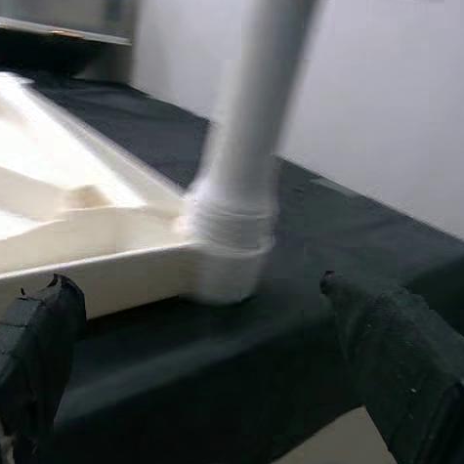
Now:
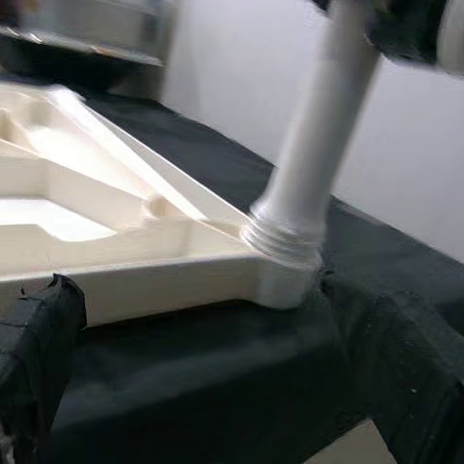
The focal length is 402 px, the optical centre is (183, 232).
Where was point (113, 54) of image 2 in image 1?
[77, 36]
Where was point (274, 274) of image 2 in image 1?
[220, 262]
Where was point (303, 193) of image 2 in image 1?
[246, 169]
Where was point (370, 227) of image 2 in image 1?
[348, 201]
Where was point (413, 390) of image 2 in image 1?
on the gripper
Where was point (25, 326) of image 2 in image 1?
on the gripper
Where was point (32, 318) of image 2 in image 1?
on the gripper
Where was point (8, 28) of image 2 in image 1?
out of view
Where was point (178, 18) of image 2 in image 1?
out of view
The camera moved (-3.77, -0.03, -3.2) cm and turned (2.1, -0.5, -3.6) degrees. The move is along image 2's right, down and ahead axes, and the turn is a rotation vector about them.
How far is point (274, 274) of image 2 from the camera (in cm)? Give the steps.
Same point in image 1: (220, 262)
Lens distortion: small
Without the rotation = (220, 262) rotated by (-2.1, 0.5, 3.6) degrees = (221, 279)
Parallax in x = 221 - 274 = -53 px
Pixels from centre = 221 - 183 = 38 px
Depth = (focal length * move right - pixels from centre * move ahead) / parallax = (402 * (-3.77) - 38 * (-3.2)) / (-53) = (-1515.54 - (-121.6)) / (-53) = -1393.94 / (-53) = 26.3 cm
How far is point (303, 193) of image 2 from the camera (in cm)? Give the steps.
Same point in image 1: (246, 169)
Lens distortion: small
Without the rotation = (246, 169) rotated by (-2.1, 0.5, 3.6) degrees = (253, 188)
Parallax in x = 253 - 303 = -50 px
Pixels from centre = 253 - 183 = 70 px
Depth = (focal length * move right - pixels from centre * move ahead) / parallax = (402 * (-3.77) - 70 * (-3.2)) / (-50) = (-1515.54 - (-224)) / (-50) = -1291.54 / (-50) = 25.8 cm
